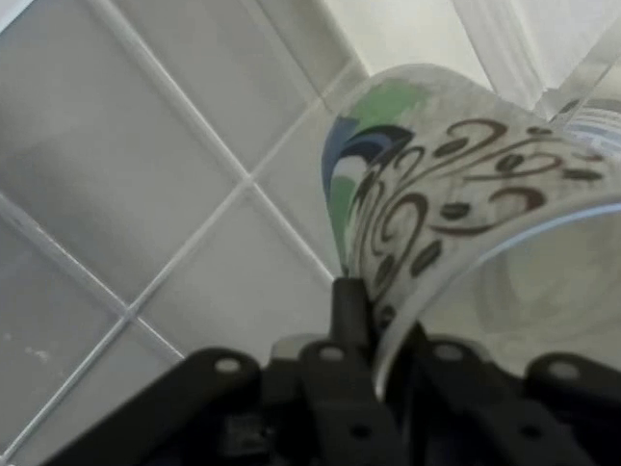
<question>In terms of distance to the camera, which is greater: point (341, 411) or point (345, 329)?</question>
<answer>Point (345, 329).</answer>
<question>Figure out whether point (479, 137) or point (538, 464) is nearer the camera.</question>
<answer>Point (538, 464).</answer>
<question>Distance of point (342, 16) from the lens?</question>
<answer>37.4 centimetres.</answer>
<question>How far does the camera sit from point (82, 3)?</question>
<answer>32.9 centimetres.</answer>
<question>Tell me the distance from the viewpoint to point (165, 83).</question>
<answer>36.8 centimetres.</answer>
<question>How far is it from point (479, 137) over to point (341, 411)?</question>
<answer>9.0 centimetres.</answer>
